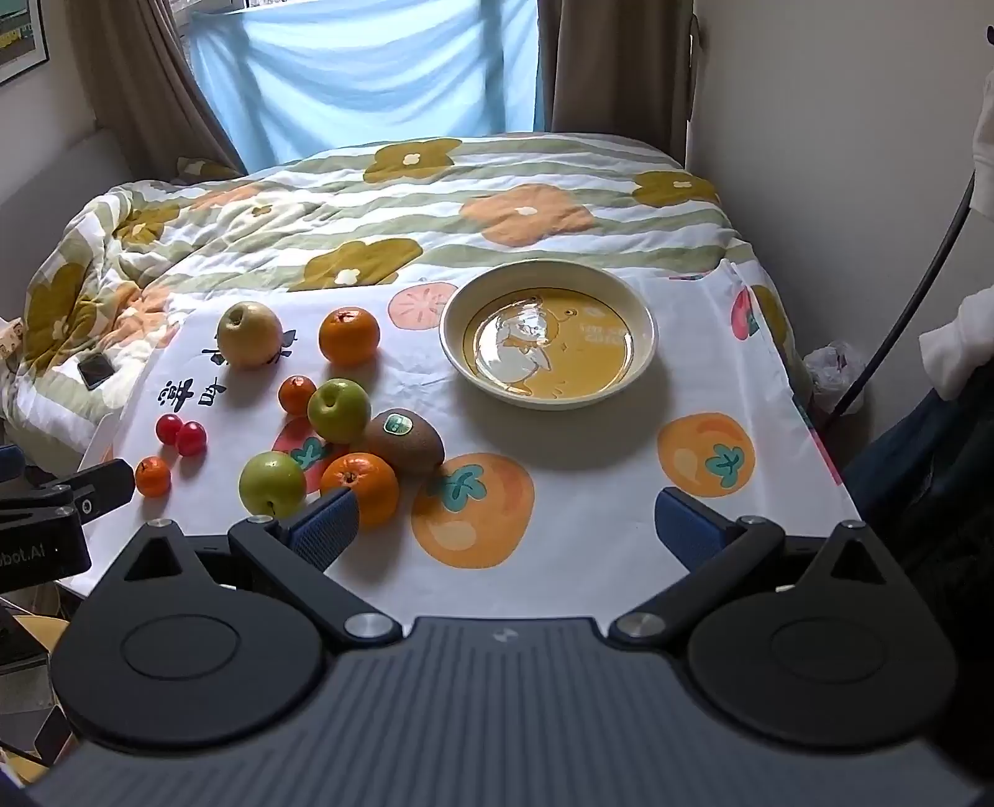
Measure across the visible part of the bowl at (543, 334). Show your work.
Real span ~ 19.6 cm
Opposite edges: (439, 328), (656, 340)
Apparent span = sqrt((656 - 439)**2 + (340 - 328)**2) = 217 px
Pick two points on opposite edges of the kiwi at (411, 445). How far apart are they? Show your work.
Real span ~ 6.3 cm
Opposite edges: (371, 420), (441, 463)
Apparent span = sqrt((441 - 371)**2 + (463 - 420)**2) = 82 px
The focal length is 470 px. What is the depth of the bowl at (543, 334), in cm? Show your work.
Distance = focal length * real span / apparent span = 470 * 19.6 / 217 = 42.5 cm
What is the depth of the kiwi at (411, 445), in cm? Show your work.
Distance = focal length * real span / apparent span = 470 * 6.3 / 82 = 36.1 cm
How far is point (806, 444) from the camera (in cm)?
29.1
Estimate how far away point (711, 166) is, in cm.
123.2
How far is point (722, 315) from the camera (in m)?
0.461
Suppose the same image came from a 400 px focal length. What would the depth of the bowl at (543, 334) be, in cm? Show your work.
Distance = focal length * real span / apparent span = 400 * 19.6 / 217 = 36.1 cm
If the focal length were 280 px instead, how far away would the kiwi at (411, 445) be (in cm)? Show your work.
Distance = focal length * real span / apparent span = 280 * 6.3 / 82 = 21.5 cm
